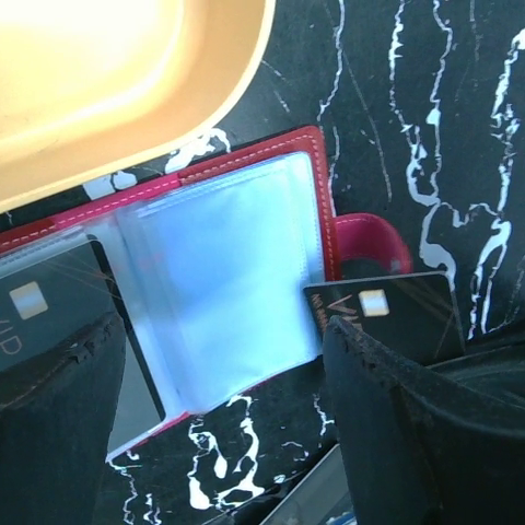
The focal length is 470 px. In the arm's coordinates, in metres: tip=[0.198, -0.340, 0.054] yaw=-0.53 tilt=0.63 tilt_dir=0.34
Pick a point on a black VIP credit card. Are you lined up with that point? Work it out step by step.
Black VIP credit card: at (400, 306)
Going straight down, the gripper lands at: (189, 287)
Error right in the picture ~ 0.069 m
Error up in the picture ~ -0.006 m
Picture right, in the arm's axes = (cos(yaw), sin(yaw)) = (cos(-0.53), sin(-0.53)) = (0.863, -0.506)
Picture up, in the arm's axes = (-sin(yaw), cos(yaw)) = (0.506, 0.863)
Move = error right * picture right + error up * picture up = 0.069 * (0.863, -0.506) + (-0.006) * (0.506, 0.863) = (0.057, -0.040) m
Goal = tip + move = (0.198, -0.340) + (0.057, -0.040) = (0.255, -0.380) m
Length of the move = sqrt(0.057**2 + (-0.040)**2) = 0.070 m
Lined up (within 0.02 m)? 0.070 >= 0.02, so no
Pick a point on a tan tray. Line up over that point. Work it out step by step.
Tan tray: at (18, 95)
Going straight down, the gripper lands at: (189, 287)
Error right in the picture ~ -0.047 m
Error up in the picture ~ 0.067 m
Picture right, in the arm's axes = (cos(yaw), sin(yaw)) = (cos(-0.53), sin(-0.53)) = (0.863, -0.506)
Picture up, in the arm's axes = (-sin(yaw), cos(yaw)) = (0.506, 0.863)
Move = error right * picture right + error up * picture up = -0.047 * (0.863, -0.506) + 0.067 * (0.506, 0.863) = (-0.007, 0.082) m
Goal = tip + move = (0.198, -0.340) + (-0.007, 0.082) = (0.191, -0.258) m
Length of the move = sqrt((-0.007)**2 + 0.082**2) = 0.082 m
Already lined up (within 0.02 m)? 0.082 >= 0.02, so no
